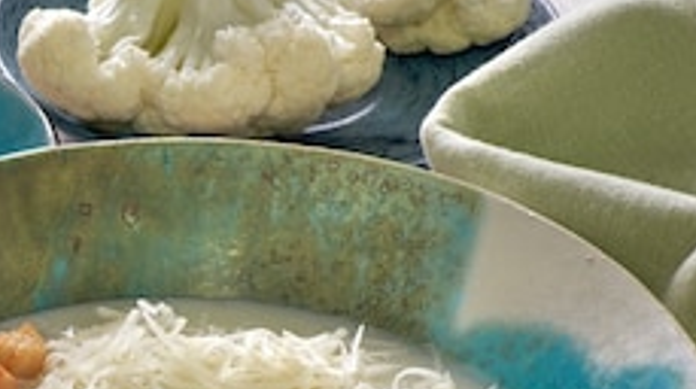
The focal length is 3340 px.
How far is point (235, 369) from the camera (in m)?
0.822
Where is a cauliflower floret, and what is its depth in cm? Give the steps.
Pixel: (199, 28)
Edge pixels: (22, 22), (375, 37)
Span in the image = sqrt((375 - 22)^2 + (37 - 22)^2) = 353 px
Real span ≈ 10.0 cm
Distance = focal length * real span / span in the image = 3340 * 10.0 / 353 = 94.6 cm
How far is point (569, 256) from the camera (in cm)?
81.8
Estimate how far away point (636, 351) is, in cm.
79.7
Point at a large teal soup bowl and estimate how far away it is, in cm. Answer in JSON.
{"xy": [208, 250], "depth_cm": 86.5}
